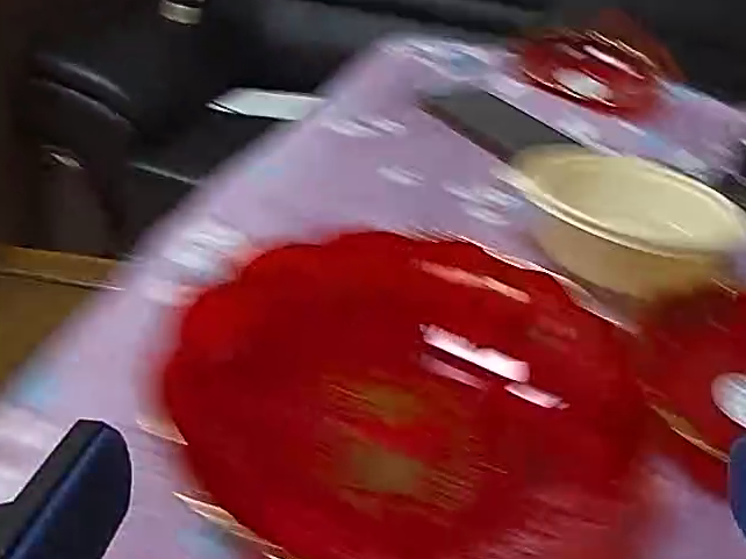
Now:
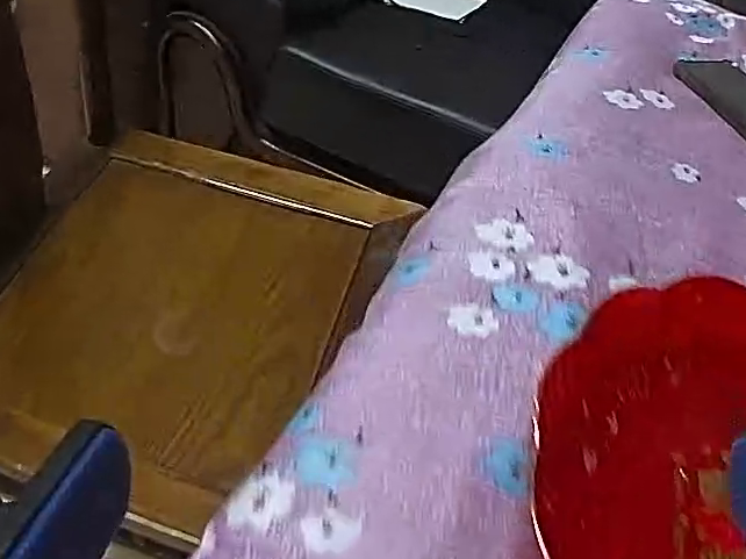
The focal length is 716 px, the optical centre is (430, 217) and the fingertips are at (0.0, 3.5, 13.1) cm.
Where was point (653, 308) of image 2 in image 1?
[298, 258]
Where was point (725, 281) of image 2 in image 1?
[381, 233]
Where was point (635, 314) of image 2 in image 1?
[278, 264]
